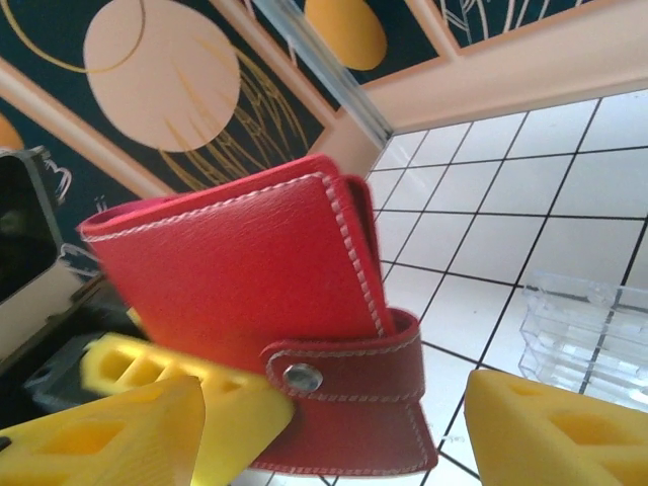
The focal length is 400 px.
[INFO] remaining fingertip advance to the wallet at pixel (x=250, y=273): 1.4 centimeters.
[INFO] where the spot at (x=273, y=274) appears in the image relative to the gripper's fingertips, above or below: Above.
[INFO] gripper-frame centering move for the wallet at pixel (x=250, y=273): Left: 1.9 centimeters; up: 2.4 centimeters.
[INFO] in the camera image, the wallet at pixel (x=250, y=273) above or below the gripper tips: Above.
